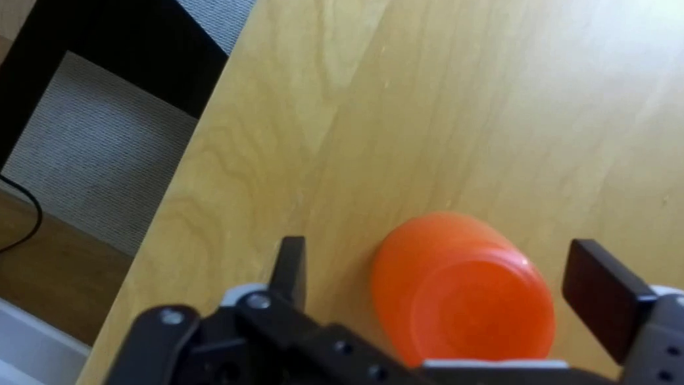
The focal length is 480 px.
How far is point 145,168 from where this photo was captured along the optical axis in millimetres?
1082

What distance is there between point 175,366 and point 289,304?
30mm

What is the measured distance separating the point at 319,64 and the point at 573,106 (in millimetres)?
134

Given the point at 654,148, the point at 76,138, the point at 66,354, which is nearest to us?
the point at 654,148

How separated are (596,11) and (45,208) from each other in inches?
46.38

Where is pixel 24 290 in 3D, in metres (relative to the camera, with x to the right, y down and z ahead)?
(-0.725, 0.225, 1.102)

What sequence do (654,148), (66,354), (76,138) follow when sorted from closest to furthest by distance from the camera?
(654,148), (66,354), (76,138)

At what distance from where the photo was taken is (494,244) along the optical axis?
0.177 metres

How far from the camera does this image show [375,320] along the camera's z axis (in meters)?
0.254

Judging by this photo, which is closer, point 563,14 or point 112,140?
point 563,14

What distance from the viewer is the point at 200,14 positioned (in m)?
1.080

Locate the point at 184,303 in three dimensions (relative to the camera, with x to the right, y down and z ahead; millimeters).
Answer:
(-86, 60, 262)

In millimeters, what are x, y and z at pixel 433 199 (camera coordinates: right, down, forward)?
(48, 4, 254)

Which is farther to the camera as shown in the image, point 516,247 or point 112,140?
point 112,140

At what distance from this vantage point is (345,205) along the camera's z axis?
0.844 feet

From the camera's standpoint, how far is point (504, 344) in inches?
6.54

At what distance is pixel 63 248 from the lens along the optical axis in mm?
1098

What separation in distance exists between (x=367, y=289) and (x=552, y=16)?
17.1cm

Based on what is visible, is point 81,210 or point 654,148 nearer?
point 654,148

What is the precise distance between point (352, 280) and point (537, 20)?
0.546 feet

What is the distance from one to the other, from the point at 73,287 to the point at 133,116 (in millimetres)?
411

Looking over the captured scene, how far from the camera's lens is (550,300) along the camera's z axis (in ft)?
0.551

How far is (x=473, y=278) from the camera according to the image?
16.8cm
